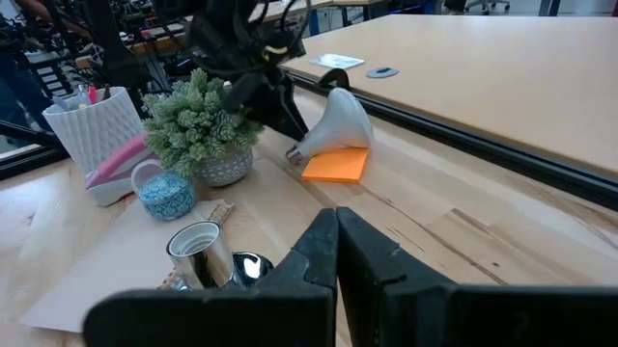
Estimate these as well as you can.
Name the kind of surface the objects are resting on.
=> a light wooden tabletop
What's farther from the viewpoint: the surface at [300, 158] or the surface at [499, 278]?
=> surface at [300, 158]
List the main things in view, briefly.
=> potted plant, pen cup, blue patterned mug, shiny metal cup, light bulb, orange sticky notes, paper, robot arm
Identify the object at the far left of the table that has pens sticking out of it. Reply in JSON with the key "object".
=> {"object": "white textured pen cup"}
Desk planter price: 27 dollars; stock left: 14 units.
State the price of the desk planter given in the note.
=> The desk planter costs 27 dollars.
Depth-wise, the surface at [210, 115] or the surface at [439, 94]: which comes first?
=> surface at [210, 115]
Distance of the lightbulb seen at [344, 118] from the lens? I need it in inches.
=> 16.1
